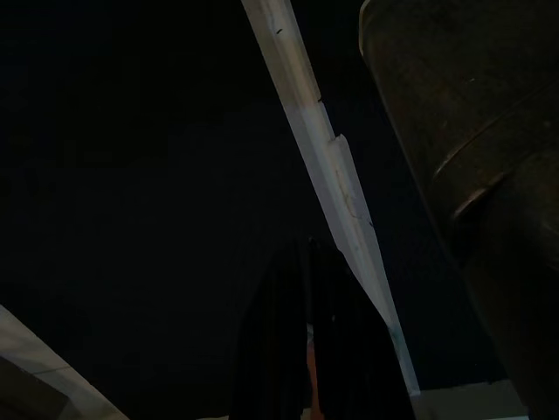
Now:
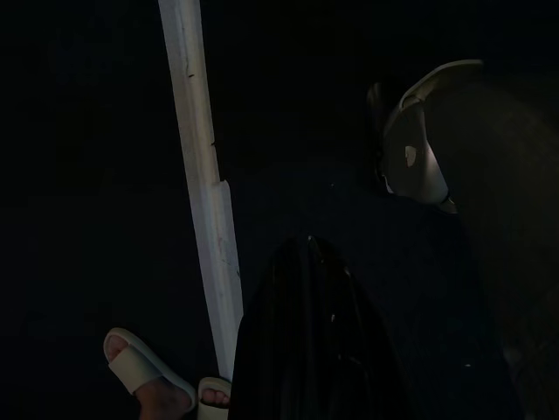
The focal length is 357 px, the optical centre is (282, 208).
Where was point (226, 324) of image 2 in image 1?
[366, 273]
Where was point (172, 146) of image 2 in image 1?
[275, 117]
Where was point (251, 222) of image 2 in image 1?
[376, 168]
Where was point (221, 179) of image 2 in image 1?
[336, 135]
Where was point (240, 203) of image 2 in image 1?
[362, 152]
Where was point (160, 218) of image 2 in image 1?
[279, 195]
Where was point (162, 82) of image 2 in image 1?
[249, 51]
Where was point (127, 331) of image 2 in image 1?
hidden
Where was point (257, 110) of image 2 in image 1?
[364, 44]
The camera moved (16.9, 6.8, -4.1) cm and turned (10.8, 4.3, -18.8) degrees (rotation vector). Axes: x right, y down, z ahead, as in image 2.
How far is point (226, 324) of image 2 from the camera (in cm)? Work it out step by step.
Same point in image 1: (366, 273)
Lens distortion: small
Corrected for the turn = (366, 273) rotated by (-10.8, -4.3, 18.8) degrees = (305, 364)
Shift in x = 305 - 226 = 79 px
Pixels from centre = 305 - 282 = 23 px
Depth = (focal length * move right - pixels from centre * move ahead) / shift = (357 * 16.9 - 23 * (-4.1)) / 79 = (6033.3 - (-94.3)) / 79 = 6127.6 / 79 = 77.6 cm
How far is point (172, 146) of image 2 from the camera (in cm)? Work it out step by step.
Same point in image 1: (275, 117)
Lens distortion: small
Corrected for the turn = (275, 117) rotated by (-10.8, -4.3, 18.8) degrees = (267, 183)
Shift in x = 267 - 172 = 95 px
Pixels from centre = 267 - 282 = -15 px
Depth = (focal length * move right - pixels from centre * move ahead) / shift = (357 * 16.9 - (-15) * (-4.1)) / 95 = (6033.3 - 61.5) / 95 = 5971.8 / 95 = 62.9 cm
